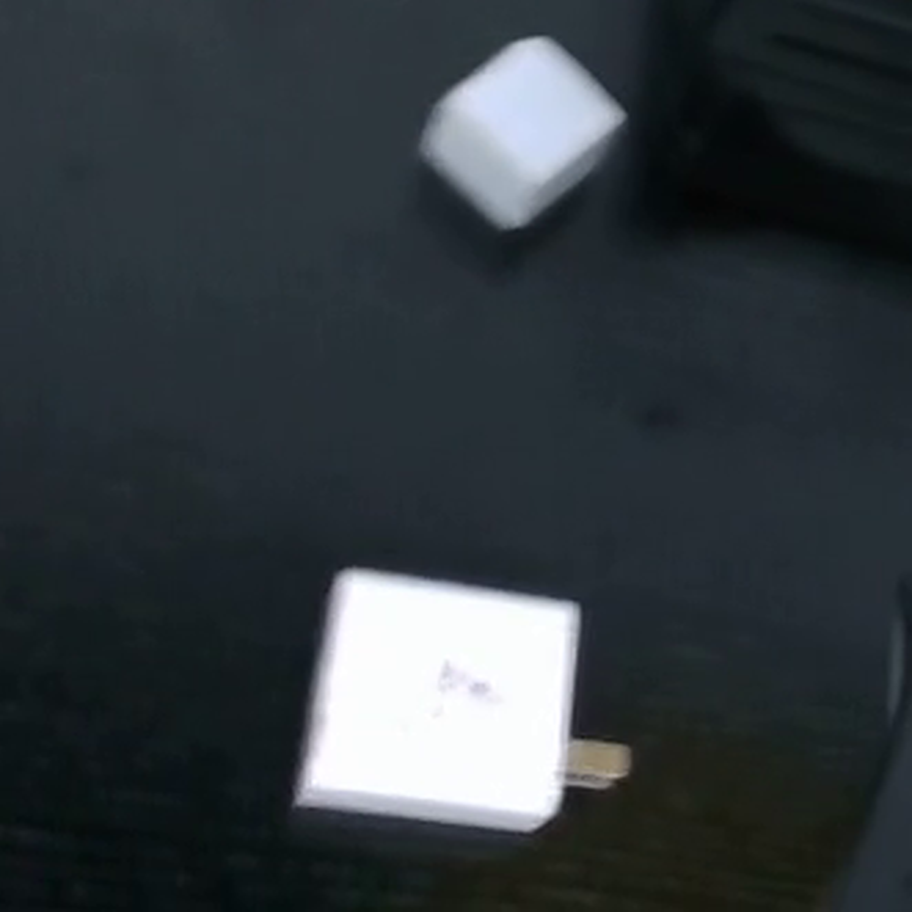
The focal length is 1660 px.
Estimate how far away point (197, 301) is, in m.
0.42
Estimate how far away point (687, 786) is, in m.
0.40
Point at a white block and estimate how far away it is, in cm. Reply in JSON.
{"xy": [439, 701], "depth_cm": 36.3}
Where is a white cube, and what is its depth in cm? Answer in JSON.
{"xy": [519, 128], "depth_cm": 44.0}
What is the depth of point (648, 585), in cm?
42.2
